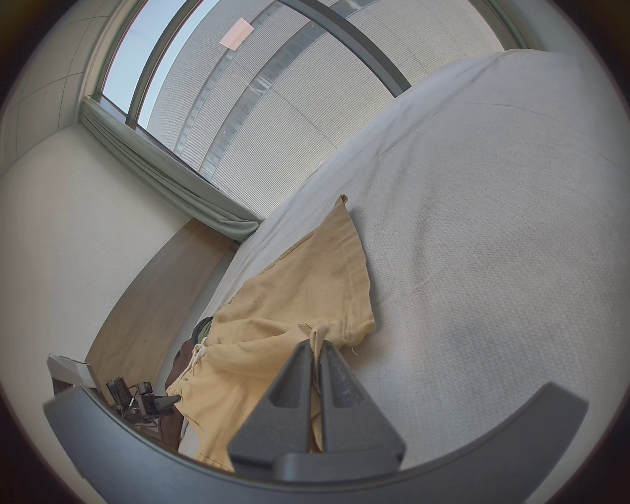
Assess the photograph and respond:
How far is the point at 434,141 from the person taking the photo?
193 millimetres

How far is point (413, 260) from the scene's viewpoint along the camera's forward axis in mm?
125

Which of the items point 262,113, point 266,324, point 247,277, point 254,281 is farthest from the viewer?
point 262,113

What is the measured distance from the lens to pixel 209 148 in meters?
1.002

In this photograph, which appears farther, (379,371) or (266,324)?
(266,324)

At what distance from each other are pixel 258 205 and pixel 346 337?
129.1cm

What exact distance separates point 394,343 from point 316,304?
87 mm

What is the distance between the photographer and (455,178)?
131 mm

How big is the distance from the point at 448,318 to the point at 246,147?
1.299 metres

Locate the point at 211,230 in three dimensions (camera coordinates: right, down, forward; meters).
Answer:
(-0.831, -0.178, 1.257)

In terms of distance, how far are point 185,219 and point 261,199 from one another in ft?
2.143

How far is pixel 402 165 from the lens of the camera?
0.745 feet

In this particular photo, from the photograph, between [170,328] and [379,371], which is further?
[170,328]

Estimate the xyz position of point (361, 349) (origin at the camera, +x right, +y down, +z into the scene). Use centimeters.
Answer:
(3.5, 7.0, 11.2)

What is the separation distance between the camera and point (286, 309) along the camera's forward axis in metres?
0.198

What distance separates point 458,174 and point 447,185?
0.060 feet

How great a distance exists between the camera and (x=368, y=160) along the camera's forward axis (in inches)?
13.81

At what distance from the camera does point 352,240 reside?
0.605 ft

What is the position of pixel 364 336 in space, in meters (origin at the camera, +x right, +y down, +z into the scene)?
(0.036, 0.059, 0.111)

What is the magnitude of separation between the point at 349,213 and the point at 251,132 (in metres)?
1.090

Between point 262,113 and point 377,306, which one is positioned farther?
point 262,113

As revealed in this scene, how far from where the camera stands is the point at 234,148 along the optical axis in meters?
1.003

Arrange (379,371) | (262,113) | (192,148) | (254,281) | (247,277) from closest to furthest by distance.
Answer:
(379,371) → (254,281) → (247,277) → (262,113) → (192,148)
